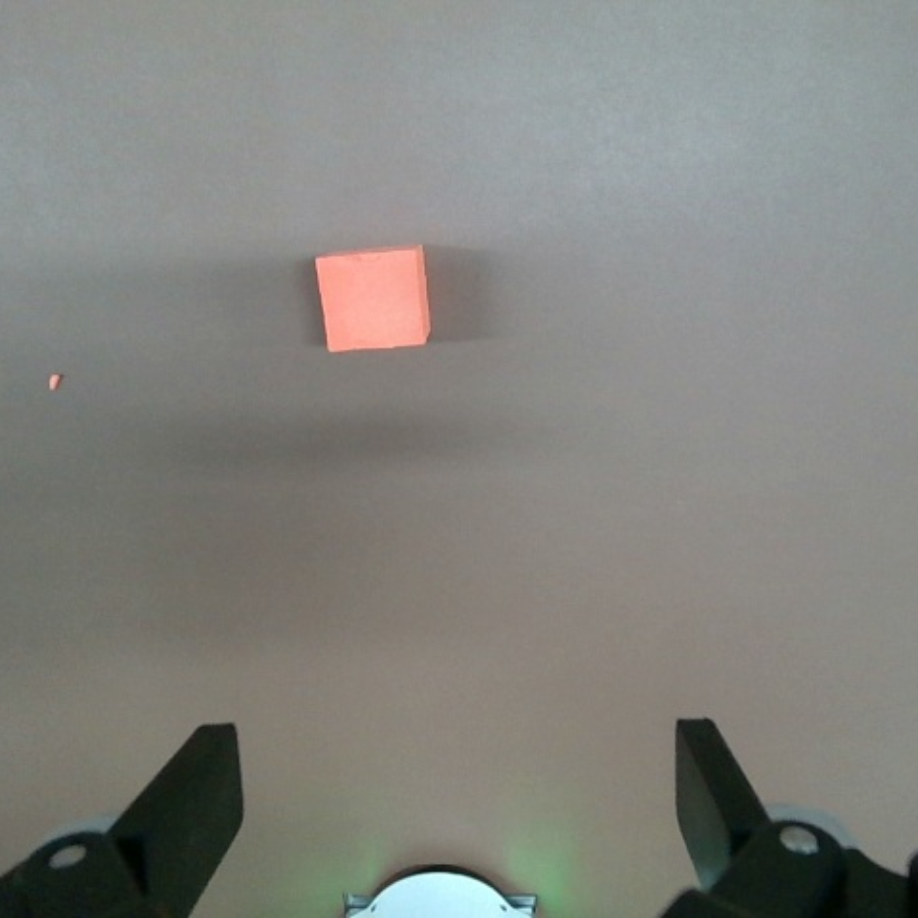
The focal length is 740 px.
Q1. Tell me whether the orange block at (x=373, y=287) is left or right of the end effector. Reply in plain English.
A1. To line up with the orange block at (x=373, y=287), the gripper must shift left.

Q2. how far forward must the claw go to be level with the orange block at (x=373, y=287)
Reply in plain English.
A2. The approach depth from the fingertips to the orange block at (x=373, y=287) is about 31.3 cm.

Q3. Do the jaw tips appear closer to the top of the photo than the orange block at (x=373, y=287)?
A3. No.

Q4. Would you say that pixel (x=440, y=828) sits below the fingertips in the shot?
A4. Yes.

